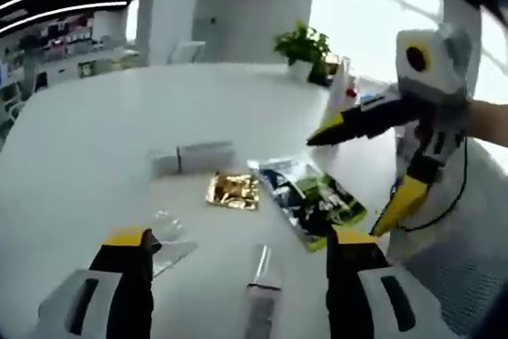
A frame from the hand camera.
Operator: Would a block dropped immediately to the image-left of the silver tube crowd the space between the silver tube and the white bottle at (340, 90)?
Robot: no
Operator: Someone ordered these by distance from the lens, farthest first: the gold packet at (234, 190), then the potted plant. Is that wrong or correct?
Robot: wrong
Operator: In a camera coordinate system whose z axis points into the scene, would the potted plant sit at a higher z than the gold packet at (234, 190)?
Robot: yes
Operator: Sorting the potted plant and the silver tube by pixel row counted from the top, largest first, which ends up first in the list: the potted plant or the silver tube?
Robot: the silver tube
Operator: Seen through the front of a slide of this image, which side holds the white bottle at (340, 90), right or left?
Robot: right
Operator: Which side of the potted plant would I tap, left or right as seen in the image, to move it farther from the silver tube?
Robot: left
